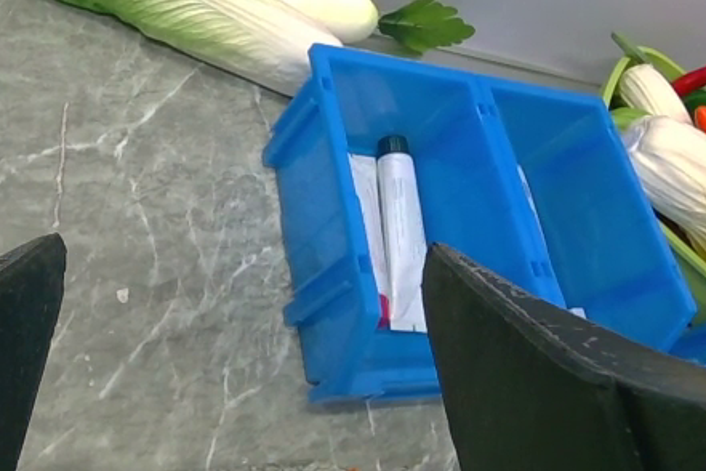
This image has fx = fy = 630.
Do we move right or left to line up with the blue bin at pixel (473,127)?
right

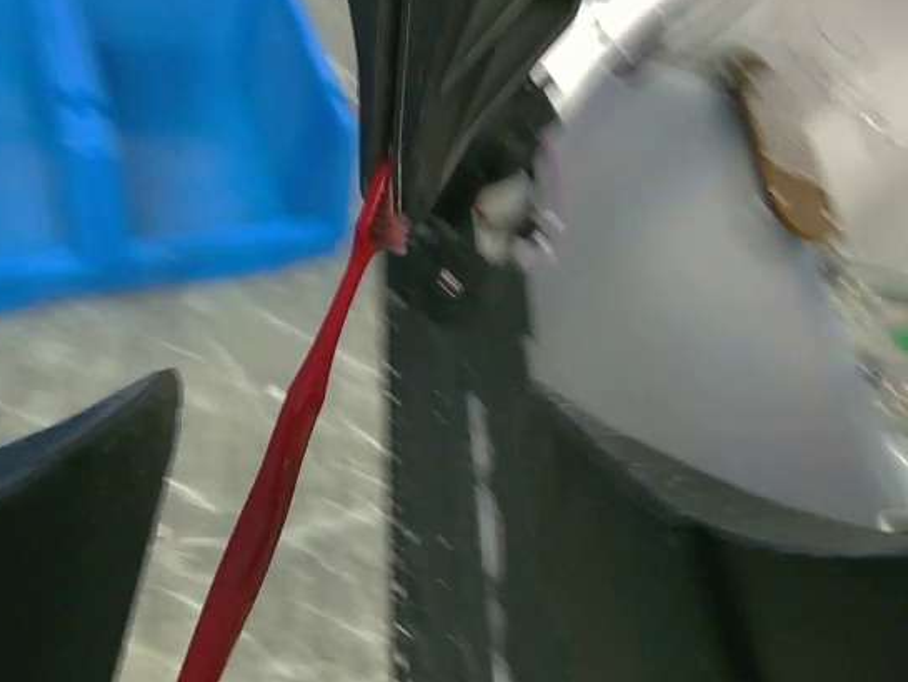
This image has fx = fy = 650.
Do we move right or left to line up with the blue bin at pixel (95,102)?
left

